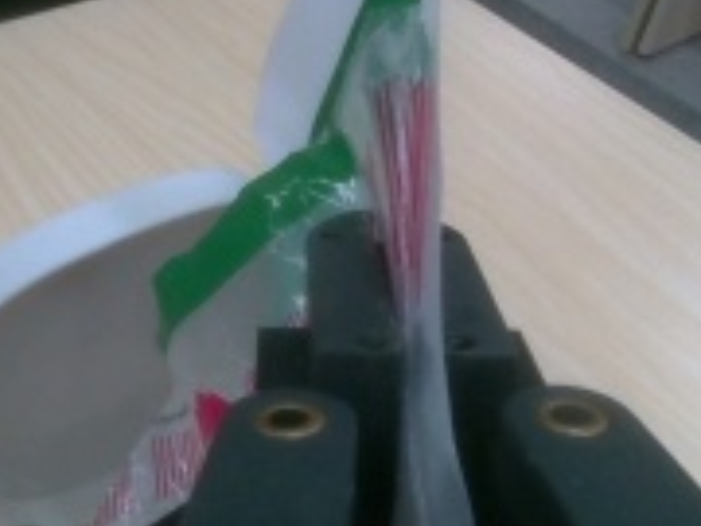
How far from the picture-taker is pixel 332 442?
0.226 feet

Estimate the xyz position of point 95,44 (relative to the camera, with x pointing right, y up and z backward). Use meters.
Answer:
(-0.150, 0.128, -0.484)

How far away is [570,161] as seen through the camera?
18.71 inches

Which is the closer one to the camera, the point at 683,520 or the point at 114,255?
the point at 683,520

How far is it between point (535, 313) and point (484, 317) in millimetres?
309

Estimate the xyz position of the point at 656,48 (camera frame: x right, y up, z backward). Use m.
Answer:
(0.675, 0.477, -1.898)

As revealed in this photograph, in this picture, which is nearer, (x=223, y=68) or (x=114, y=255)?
(x=114, y=255)

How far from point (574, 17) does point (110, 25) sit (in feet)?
5.59

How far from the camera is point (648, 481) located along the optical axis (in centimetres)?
6.4

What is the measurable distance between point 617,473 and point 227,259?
80mm

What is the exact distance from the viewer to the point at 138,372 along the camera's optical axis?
0.16 m

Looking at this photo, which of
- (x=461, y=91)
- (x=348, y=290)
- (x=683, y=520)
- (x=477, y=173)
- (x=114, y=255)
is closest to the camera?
(x=683, y=520)

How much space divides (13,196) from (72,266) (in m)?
0.28

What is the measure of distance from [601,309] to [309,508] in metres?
0.36

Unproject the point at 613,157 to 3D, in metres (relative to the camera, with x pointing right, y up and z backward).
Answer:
(0.147, 0.060, -0.483)

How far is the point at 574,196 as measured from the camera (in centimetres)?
45.4

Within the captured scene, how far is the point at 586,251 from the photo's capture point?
16.70 inches

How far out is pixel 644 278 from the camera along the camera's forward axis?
417 millimetres

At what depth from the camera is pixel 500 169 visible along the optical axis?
46.1 centimetres

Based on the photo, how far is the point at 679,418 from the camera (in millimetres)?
361

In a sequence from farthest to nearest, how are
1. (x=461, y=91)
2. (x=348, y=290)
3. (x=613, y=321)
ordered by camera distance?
(x=461, y=91) → (x=613, y=321) → (x=348, y=290)

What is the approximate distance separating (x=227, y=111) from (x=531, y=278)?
0.18m
